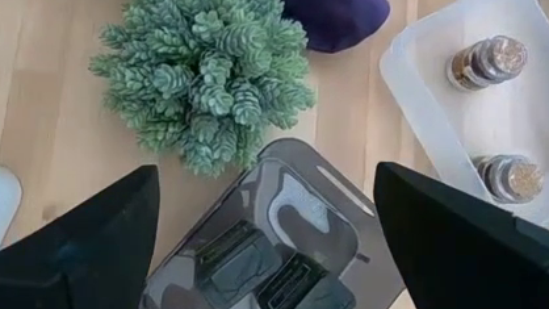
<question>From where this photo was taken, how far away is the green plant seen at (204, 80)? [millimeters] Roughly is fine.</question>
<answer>I'd say 262 mm.</answer>
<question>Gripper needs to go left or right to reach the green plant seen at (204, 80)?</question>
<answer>Left, judging by the image.</answer>
